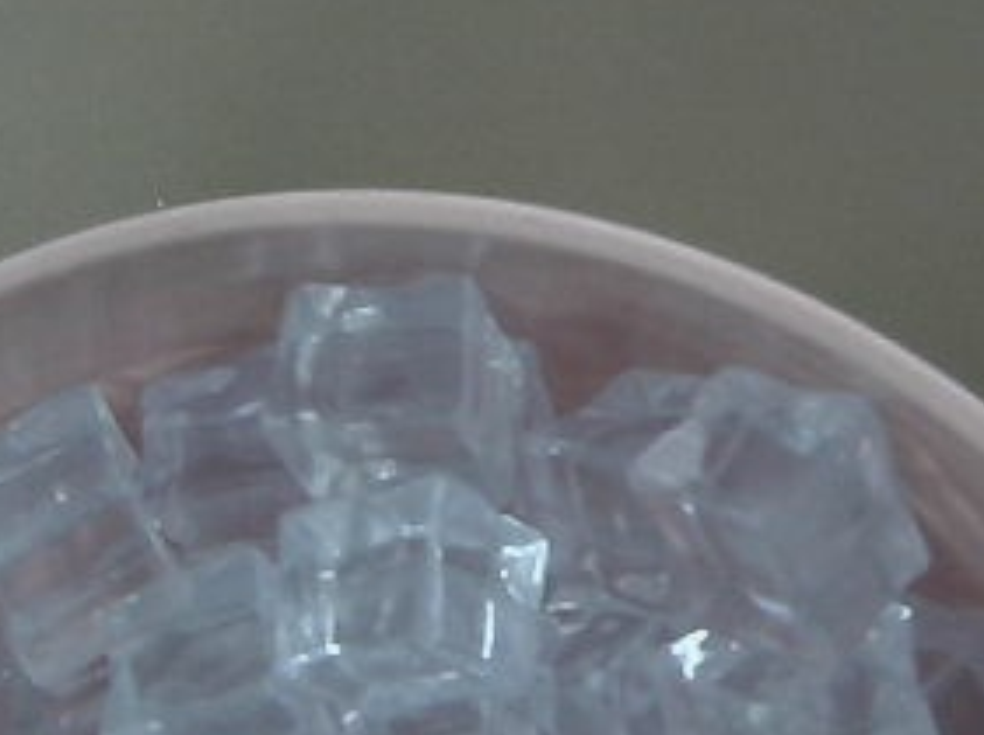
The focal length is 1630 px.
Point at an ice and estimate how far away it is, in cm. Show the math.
Pixel: (68, 554)
Edges: (5, 427), (113, 643)
Span in the image = √((113 - 5)² + (643 - 427)²) = 241 px
Real span ≈ 2.9 cm
Depth = focal length · real span / span in the image = 1630 · 2.9 / 241 = 19.6 cm
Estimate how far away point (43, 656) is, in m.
0.194
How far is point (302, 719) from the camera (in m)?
0.190
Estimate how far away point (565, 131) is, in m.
0.257
